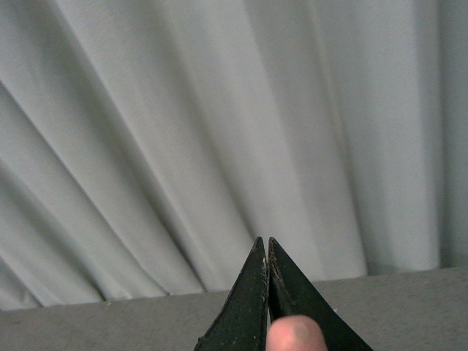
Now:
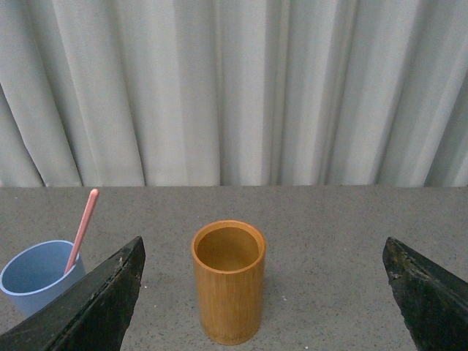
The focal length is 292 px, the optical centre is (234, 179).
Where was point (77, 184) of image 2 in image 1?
[200, 291]
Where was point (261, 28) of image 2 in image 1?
[408, 77]
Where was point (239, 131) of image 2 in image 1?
[385, 206]
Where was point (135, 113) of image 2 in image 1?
[244, 211]
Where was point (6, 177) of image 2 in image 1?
[133, 289]
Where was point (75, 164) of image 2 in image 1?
[192, 269]
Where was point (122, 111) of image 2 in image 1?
[230, 218]
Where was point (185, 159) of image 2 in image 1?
[317, 255]
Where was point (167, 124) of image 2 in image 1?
[286, 220]
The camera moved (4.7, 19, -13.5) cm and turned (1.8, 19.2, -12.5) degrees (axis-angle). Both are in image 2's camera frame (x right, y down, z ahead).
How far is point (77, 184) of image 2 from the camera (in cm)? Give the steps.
In image 1: (200, 291)
Lens distortion: small
Without the rotation = (200, 291) rotated by (-1.8, -19.2, 12.5) degrees = (63, 293)
Disparity in y = 293 - 184 = 109 px
Pixels from centre = 293 - 179 = 114 px
Depth = (focal length * move down - pixels from centre * move ahead) / disparity = (292 * 19 - 114 * (-13.5)) / 109 = (5548 - (-1539)) / 109 = 7087 / 109 = 65.0 cm
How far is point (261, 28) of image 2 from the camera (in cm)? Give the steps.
In image 1: (408, 77)
Lens distortion: small
Without the rotation = (408, 77) rotated by (-1.8, -19.2, 12.5) degrees = (307, 124)
Disparity in y = 124 - 28 = 96 px
Pixels from centre = 124 - 179 = -55 px
Depth = (focal length * move down - pixels from centre * move ahead) / disparity = (292 * 19 - (-55) * (-13.5)) / 96 = (5548 - 742.5) / 96 = 4805.5 / 96 = 50.1 cm
